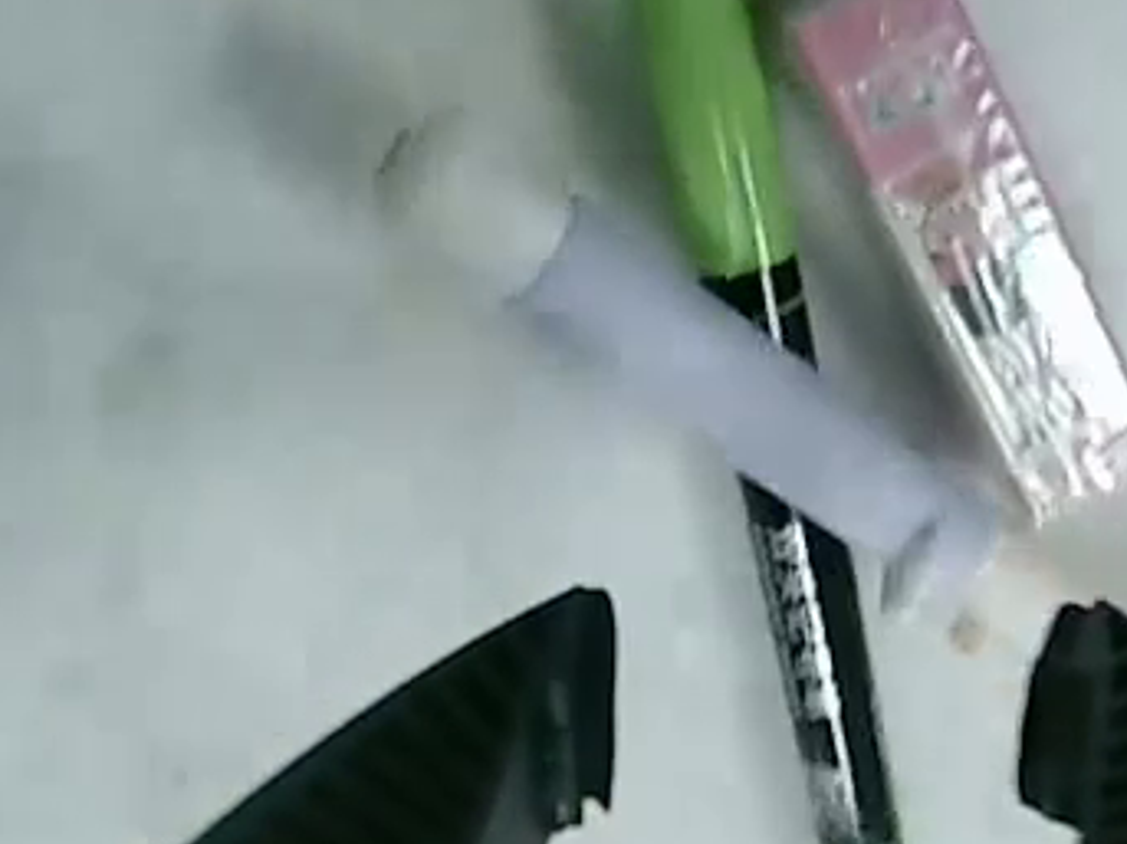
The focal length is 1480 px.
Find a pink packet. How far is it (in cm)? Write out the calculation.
Pixel: (888, 47)
Edges: (906, 265), (1047, 195)
Span in pixels = √((1047 − 906)² + (265 − 195)²) = 157 px
Physical span ≈ 1.7 cm
Depth = focal length × physical span / span in pixels = 1480 × 1.7 / 157 = 16.0 cm
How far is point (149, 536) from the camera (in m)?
0.161
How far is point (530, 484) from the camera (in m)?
0.166
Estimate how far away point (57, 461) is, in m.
0.157
